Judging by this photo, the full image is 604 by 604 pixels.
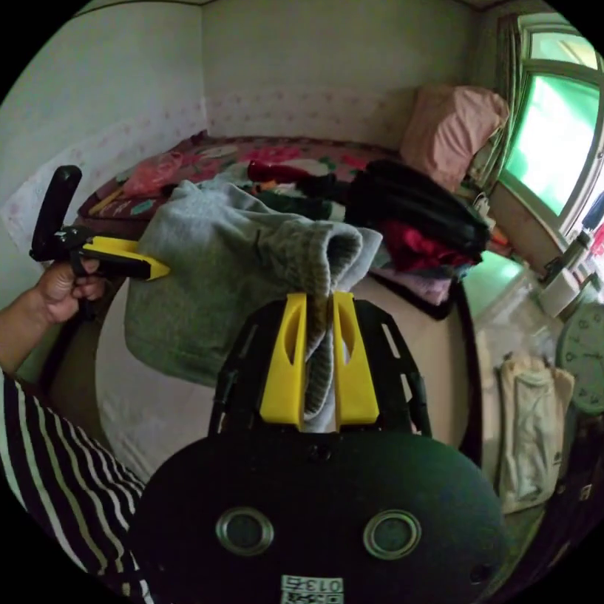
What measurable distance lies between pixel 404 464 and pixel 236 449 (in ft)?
0.149

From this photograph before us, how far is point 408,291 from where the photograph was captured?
50.7 cm

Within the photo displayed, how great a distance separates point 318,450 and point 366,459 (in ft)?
0.043

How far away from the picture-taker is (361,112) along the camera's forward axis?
1386mm

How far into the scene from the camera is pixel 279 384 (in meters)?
0.072

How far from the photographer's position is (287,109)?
1485mm

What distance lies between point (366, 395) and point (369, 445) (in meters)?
0.020

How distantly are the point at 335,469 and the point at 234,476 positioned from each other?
2.6cm

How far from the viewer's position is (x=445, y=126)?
0.871 m

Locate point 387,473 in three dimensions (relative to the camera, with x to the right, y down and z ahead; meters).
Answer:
(0.021, 0.044, 0.040)

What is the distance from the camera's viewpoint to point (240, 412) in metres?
0.065

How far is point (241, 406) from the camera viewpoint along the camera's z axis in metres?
0.067

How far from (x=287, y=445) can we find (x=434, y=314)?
56.4cm

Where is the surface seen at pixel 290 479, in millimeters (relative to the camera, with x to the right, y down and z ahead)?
(-4, 44, 41)

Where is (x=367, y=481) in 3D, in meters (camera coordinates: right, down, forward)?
(0.015, 0.045, 0.039)

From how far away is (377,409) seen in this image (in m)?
0.061

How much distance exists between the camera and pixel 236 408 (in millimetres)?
66
